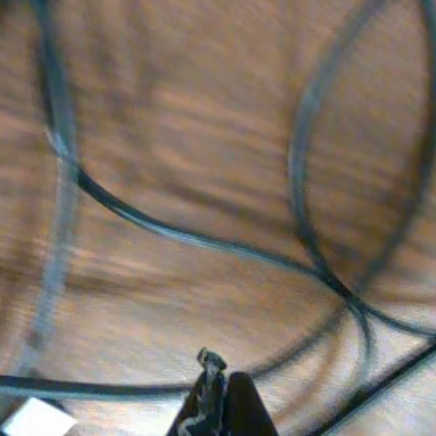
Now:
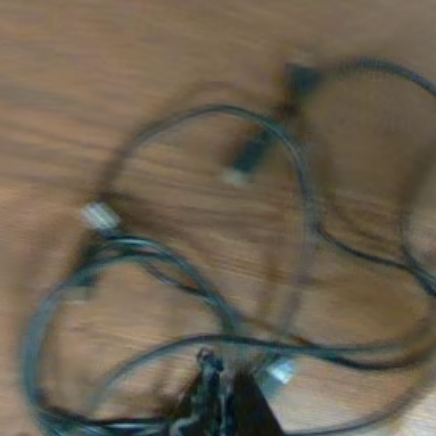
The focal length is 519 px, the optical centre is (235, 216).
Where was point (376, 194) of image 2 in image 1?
[242, 106]
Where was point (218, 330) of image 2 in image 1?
out of view
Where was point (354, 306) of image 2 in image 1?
[188, 309]
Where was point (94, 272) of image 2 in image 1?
out of view
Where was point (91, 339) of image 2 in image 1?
out of view
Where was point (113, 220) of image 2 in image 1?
out of view
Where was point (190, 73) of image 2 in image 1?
out of view
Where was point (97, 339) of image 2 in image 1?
out of view
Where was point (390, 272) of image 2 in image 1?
[263, 251]
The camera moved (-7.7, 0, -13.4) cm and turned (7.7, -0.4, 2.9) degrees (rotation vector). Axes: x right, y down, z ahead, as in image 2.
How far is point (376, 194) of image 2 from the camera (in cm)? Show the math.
Same point in image 1: (242, 106)
Lens distortion: small
With the camera's turn undone = (242, 106) rotated by (-7.7, 0.4, -2.9) degrees = (242, 177)
Parallax in x = 242 - 376 = -134 px
Pixels from centre = 242 - 235 = 7 px
Depth = (focal length × move right - pixels from centre × move ahead) / parallax = (519 × (-7.7) - 7 × (-13.4)) / (-134) = (-3996.3 - (-93.8)) / (-134) = -3902.5 / (-134) = 29.1 cm
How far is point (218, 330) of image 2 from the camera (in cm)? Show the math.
Same point in image 1: out of view, so can't triangulate
Depth ≈ 26.3 cm
